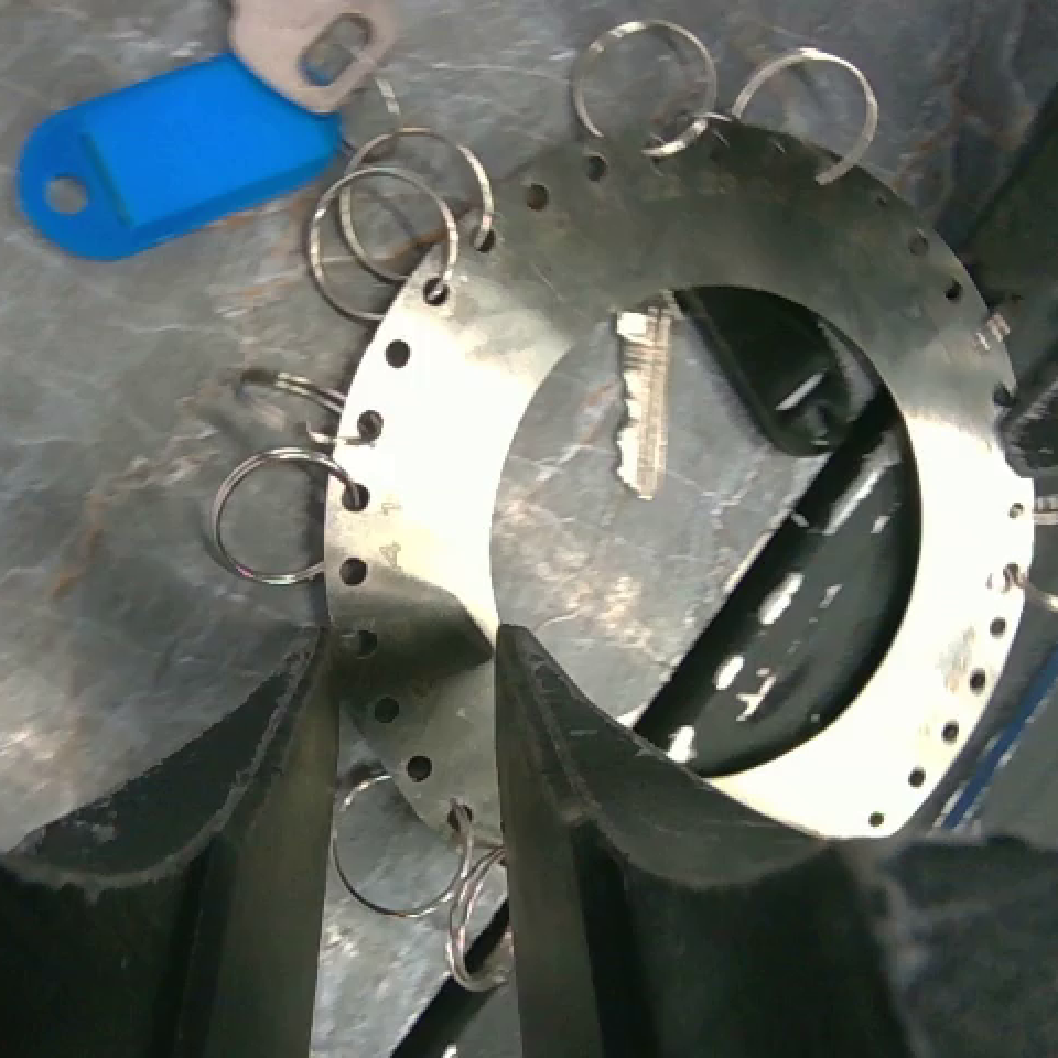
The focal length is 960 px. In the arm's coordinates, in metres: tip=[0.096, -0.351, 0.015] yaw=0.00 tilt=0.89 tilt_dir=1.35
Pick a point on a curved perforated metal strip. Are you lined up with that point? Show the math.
Curved perforated metal strip: at (622, 230)
Where the gripper would land if it went straight down: (408, 647)
Gap right in the image: about 0.036 m
Gap up in the image: about 0.068 m
Image right, in the arm's axes = (cos(yaw), sin(yaw)) = (cos(0.00), sin(0.00)) = (1.000, 0.000)
Image up, in the arm's axes = (-sin(yaw), cos(yaw)) = (0.000, 1.000)
Move = gap right * image right + gap up * image up = 0.036 * (1.000, 0.000) + 0.068 * (0.000, 1.000) = (0.036, 0.068) m
Target = tip + move = (0.096, -0.351) + (0.036, 0.068) = (0.132, -0.283) m
Length of the move = sqrt(0.036^2 + 0.068^2) = 0.077 m
Lined up (within 0.02 m)? 0.077 >= 0.02, so no
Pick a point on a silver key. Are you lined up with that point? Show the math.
Silver key: at (642, 329)
Where the gripper would land if it went straight down: (408, 647)
Gap right in the image: about 0.042 m
Gap up in the image: about 0.053 m
Image right, in the arm's axes = (cos(yaw), sin(yaw)) = (cos(0.00), sin(0.00)) = (1.000, 0.000)
Image up, in the arm's axes = (-sin(yaw), cos(yaw)) = (0.000, 1.000)
Move = gap right * image right + gap up * image up = 0.042 * (1.000, 0.000) + 0.053 * (0.000, 1.000) = (0.042, 0.053) m
Target = tip + move = (0.096, -0.351) + (0.042, 0.053) = (0.138, -0.298) m
Length of the move = sqrt(0.042^2 + 0.053^2) = 0.068 m
Lined up (within 0.02 m)? 0.068 >= 0.02, so no
